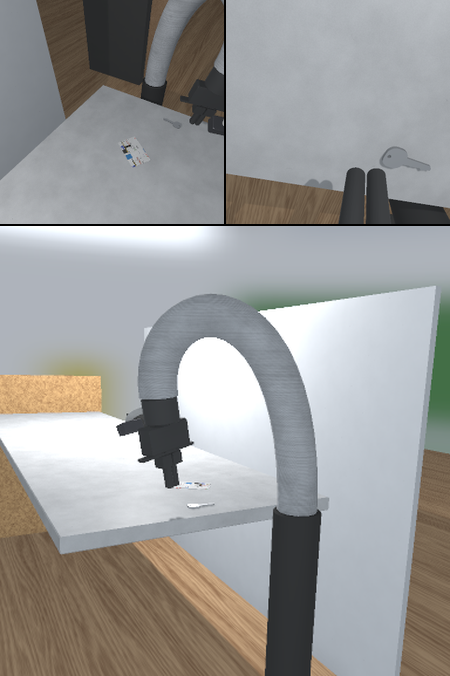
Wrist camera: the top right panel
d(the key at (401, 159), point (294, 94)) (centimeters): 12
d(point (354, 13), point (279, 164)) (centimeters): 15
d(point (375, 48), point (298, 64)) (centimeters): 6
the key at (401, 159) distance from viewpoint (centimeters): 18
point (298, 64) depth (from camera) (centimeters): 14
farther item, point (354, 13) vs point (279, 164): point (279, 164)
